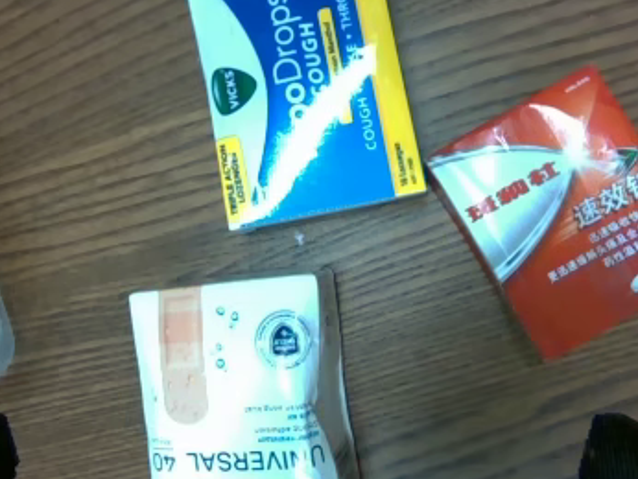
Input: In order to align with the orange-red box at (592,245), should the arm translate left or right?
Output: Right
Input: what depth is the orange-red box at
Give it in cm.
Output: About 21.4 cm
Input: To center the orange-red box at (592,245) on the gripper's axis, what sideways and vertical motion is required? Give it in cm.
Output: Right 10.8 cm and down 2.4 cm
